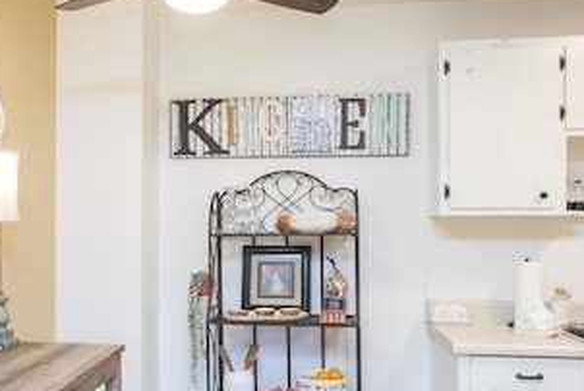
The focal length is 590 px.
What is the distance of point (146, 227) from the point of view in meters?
2.90

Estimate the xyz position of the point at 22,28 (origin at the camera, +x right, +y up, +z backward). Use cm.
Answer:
(-124, 76, -259)

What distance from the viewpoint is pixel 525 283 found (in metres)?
2.79

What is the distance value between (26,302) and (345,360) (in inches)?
63.3

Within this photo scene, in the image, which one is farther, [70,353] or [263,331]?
[263,331]

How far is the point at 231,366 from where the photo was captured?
9.29 ft

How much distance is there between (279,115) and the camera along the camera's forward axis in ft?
10.1

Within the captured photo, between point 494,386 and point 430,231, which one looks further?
point 430,231

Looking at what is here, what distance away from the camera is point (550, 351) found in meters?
2.46

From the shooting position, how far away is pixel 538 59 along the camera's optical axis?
2.75 meters

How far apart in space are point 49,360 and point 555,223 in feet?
7.97

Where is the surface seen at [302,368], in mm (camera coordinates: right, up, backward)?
(45, -908, -3054)

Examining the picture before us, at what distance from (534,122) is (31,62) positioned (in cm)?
232

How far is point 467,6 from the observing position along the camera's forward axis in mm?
3128

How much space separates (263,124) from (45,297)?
140cm

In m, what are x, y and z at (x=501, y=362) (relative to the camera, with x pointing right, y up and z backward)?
(0.85, -0.69, -2.48)

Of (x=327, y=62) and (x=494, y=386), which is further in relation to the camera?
(x=327, y=62)

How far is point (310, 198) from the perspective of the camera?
309 cm

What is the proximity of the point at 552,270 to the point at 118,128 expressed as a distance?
2.26 meters

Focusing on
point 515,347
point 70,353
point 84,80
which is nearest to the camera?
point 70,353

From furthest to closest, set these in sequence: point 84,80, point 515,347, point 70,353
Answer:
point 84,80
point 515,347
point 70,353

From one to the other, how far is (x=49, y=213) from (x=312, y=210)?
1332 mm

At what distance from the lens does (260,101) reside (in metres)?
3.08
